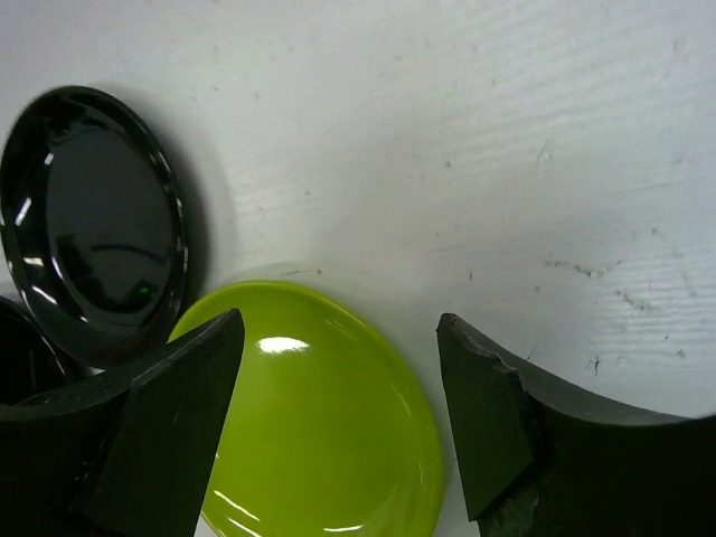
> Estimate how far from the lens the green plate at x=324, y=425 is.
201 mm.
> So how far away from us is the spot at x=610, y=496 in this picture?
54 mm.
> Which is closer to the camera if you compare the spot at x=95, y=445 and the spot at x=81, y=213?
The spot at x=95, y=445.
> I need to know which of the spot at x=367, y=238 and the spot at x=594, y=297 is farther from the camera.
The spot at x=367, y=238.
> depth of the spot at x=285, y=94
187 mm.
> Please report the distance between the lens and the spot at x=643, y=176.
140 mm.
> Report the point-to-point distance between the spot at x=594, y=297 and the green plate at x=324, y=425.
126 mm.
